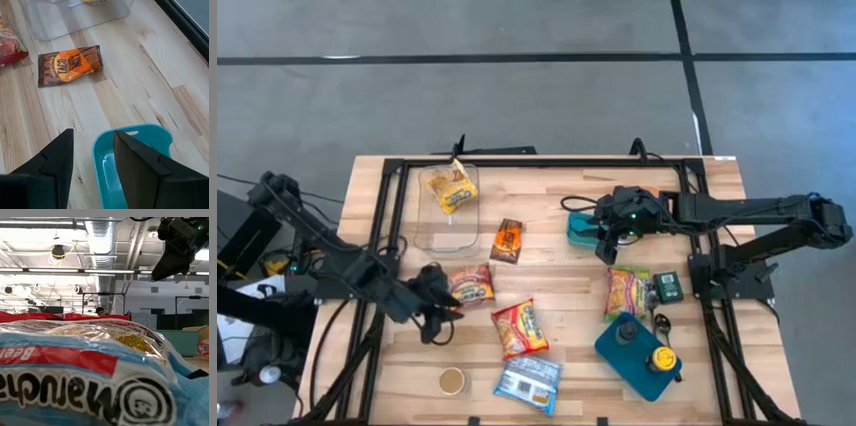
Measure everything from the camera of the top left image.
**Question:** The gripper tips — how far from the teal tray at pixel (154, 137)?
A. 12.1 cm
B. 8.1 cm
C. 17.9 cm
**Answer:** C.

